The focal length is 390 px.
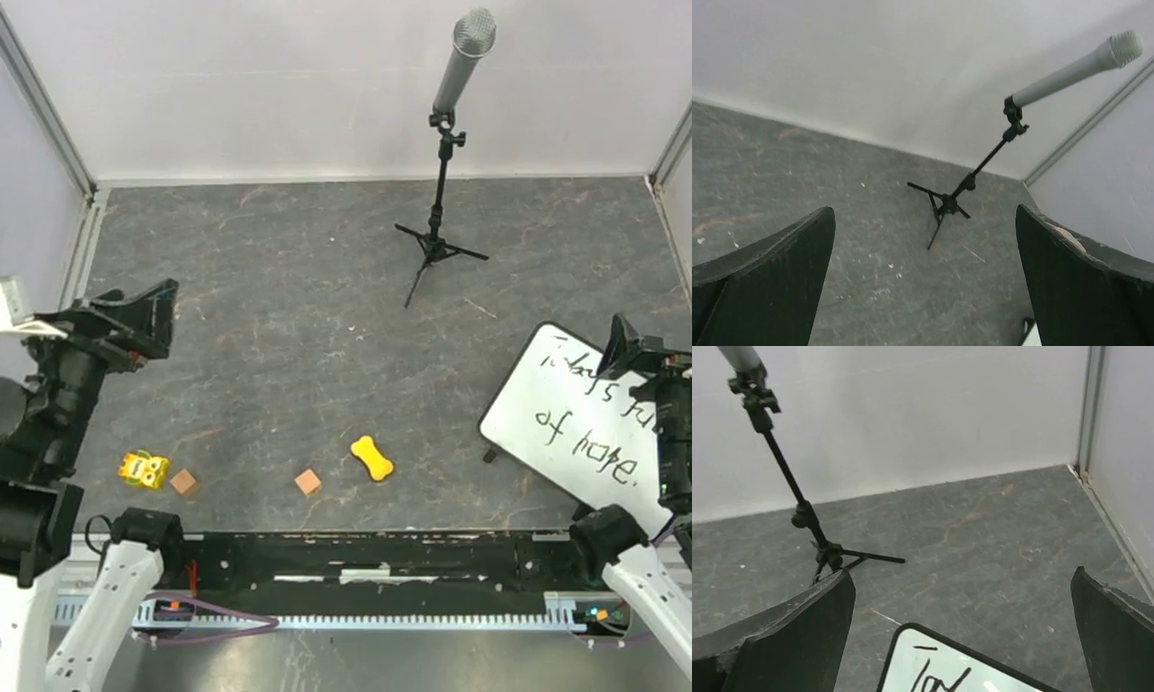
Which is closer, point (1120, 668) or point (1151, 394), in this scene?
point (1120, 668)

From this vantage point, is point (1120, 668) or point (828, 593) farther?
point (828, 593)

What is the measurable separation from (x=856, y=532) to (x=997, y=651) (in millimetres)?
350

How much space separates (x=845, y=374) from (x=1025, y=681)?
1.905 ft

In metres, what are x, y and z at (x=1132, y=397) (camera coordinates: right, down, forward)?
(0.321, -0.188, 0.562)

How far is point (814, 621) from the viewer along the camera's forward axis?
11.2 centimetres

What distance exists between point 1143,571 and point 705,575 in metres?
0.730

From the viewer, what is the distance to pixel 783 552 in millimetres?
718

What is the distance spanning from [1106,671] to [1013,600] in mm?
454

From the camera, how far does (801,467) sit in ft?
2.595

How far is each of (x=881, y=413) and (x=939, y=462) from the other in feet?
0.493

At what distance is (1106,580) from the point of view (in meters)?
0.539

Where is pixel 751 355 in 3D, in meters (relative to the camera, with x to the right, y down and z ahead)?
(-0.186, -0.179, 0.450)

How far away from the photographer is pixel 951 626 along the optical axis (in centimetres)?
53.4

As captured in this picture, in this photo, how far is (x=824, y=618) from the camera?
0.391 ft

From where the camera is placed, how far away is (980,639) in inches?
20.03

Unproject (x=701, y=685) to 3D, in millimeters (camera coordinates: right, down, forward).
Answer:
(-37, 28, 67)

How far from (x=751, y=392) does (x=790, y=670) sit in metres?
0.423

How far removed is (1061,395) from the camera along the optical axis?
2.307 feet

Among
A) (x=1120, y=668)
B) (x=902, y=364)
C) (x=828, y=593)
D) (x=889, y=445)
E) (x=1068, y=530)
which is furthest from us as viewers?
(x=889, y=445)

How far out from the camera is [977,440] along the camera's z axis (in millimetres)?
762

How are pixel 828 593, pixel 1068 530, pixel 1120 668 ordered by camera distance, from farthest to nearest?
pixel 1068 530 > pixel 828 593 > pixel 1120 668

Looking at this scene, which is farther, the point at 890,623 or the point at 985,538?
the point at 985,538
